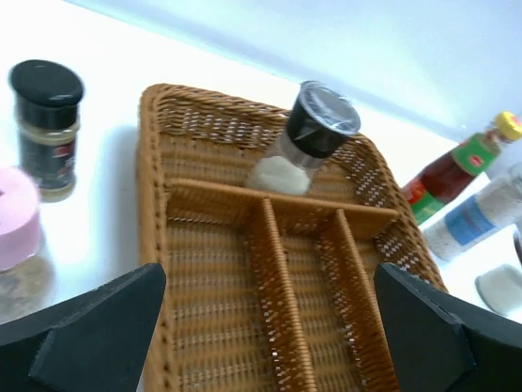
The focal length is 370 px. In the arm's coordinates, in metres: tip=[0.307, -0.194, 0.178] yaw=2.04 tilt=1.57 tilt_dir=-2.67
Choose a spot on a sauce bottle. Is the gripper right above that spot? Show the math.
Sauce bottle: pixel (443, 179)
Going straight down, the gripper lands at: (167, 379)
Gap right in the picture ≈ 0.242 m
Gap up in the picture ≈ 0.226 m
Picture right, in the arm's axes = (cos(yaw), sin(yaw)) = (cos(2.04), sin(2.04)) = (-0.452, 0.892)
Picture up, in the arm's axes = (-sin(yaw), cos(yaw)) = (-0.892, -0.452)
Move = gap right · picture right + gap up · picture up = 0.242 · (-0.452, 0.892) + 0.226 · (-0.892, -0.452) = (-0.311, 0.114) m
Goal = tip + move = (0.307, -0.194) + (-0.311, 0.114) = (-0.004, -0.080) m
Distance to move = √((-0.311)² + 0.114²) = 0.331 m
Lined up (within 0.02 m)? 0.331 ≥ 0.02, so no
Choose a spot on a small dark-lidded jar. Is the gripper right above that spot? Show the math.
Small dark-lidded jar: pixel (49, 91)
Going straight down, the gripper lands at: (167, 379)
Gap right in the picture ≈ -0.125 m
Gap up in the picture ≈ 0.126 m
Picture right, in the arm's axes = (cos(yaw), sin(yaw)) = (cos(2.04), sin(2.04)) = (-0.452, 0.892)
Picture up, in the arm's axes = (-sin(yaw), cos(yaw)) = (-0.892, -0.452)
Move = gap right · picture right + gap up · picture up = -0.125 · (-0.452, 0.892) + 0.126 · (-0.892, -0.452) = (-0.056, -0.168) m
Goal = tip + move = (0.307, -0.194) + (-0.056, -0.168) = (0.251, -0.362) m
Distance to move = √((-0.056)² + (-0.168)²) = 0.177 m
Lined up (within 0.02 m)? 0.177 ≥ 0.02, so no
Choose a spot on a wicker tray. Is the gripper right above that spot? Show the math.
Wicker tray: pixel (268, 359)
Going straight down, the gripper lands at: (167, 379)
Gap right in the picture ≈ 0.078 m
Gap up in the picture ≈ 0.027 m
Picture right, in the arm's axes = (cos(yaw), sin(yaw)) = (cos(2.04), sin(2.04)) = (-0.452, 0.892)
Picture up, in the arm's axes = (-sin(yaw), cos(yaw)) = (-0.892, -0.452)
Move = gap right · picture right + gap up · picture up = 0.078 · (-0.452, 0.892) + 0.027 · (-0.892, -0.452) = (-0.059, 0.057) m
Goal = tip + move = (0.307, -0.194) + (-0.059, 0.057) = (0.248, -0.137) m
Distance to move = √((-0.059)² + 0.057²) = 0.082 m
Lined up (within 0.02 m)? 0.082 ≥ 0.02, so no
